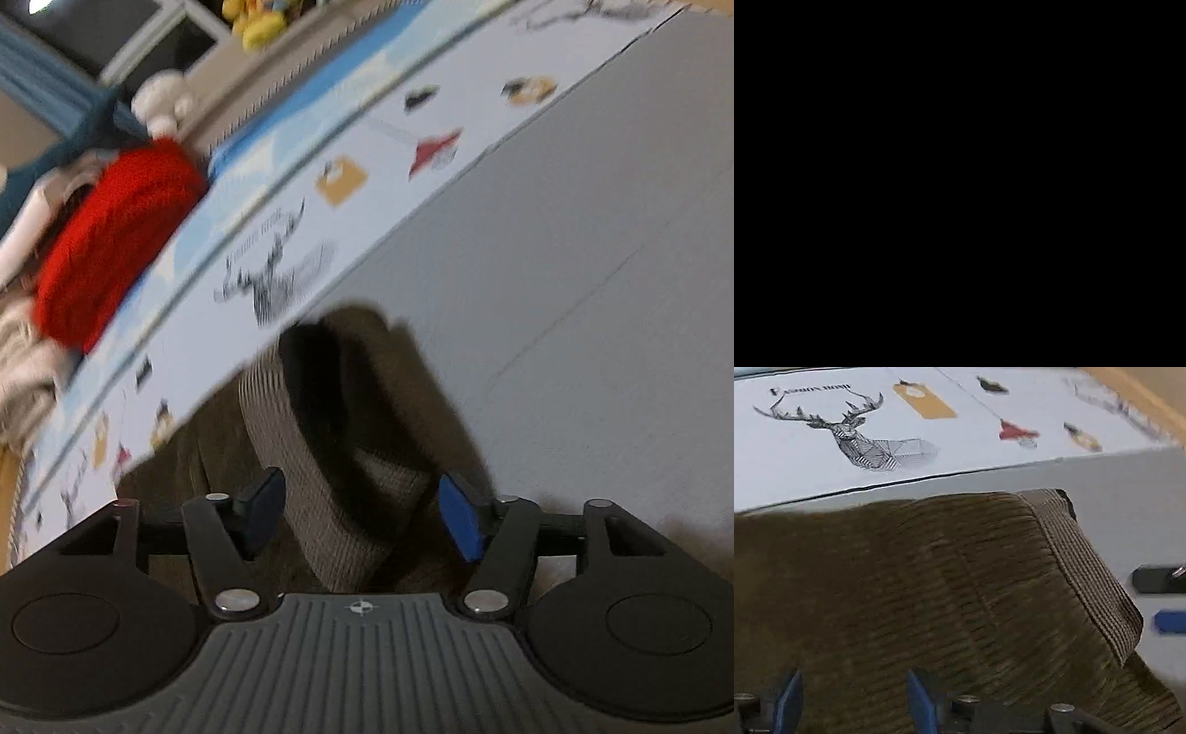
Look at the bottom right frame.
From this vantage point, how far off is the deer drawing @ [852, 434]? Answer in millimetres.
502 millimetres
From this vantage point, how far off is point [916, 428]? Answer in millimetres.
548 millimetres
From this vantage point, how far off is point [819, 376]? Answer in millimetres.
608 millimetres
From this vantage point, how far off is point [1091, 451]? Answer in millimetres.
645 millimetres
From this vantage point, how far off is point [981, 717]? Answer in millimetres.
93 millimetres
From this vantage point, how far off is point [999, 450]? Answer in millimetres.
563 millimetres
